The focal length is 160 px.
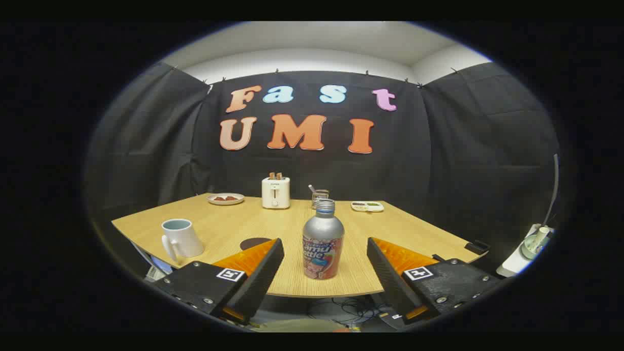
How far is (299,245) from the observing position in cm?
38.0

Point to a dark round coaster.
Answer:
[255,243]

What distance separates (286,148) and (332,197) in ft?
1.40

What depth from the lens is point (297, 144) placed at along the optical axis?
37.24 inches

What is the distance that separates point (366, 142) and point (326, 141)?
0.23 meters

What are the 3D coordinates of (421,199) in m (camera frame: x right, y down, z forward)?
(0.683, 0.169, 0.845)

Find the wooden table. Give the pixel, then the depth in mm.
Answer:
(230, 223), 494 mm

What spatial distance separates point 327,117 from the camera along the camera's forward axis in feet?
3.00

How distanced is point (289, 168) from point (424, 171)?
837mm

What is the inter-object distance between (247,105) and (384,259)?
46.93 inches

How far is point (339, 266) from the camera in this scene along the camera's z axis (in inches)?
11.11

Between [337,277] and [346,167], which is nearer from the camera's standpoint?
[337,277]

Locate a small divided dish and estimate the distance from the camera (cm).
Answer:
(367, 205), 71.4 cm

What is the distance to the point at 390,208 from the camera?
2.338 ft

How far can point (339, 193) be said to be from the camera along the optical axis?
92.4cm

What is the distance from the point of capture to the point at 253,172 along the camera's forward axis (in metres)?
0.99

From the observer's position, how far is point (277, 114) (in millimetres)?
953

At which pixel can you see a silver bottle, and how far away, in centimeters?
(323,240), 22.6 centimeters

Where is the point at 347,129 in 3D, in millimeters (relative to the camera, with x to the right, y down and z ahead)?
(203, -304, 902)

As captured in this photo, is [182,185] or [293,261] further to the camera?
[182,185]

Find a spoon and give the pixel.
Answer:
[312, 188]

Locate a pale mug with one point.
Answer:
[180, 239]

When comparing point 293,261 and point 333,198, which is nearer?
point 293,261
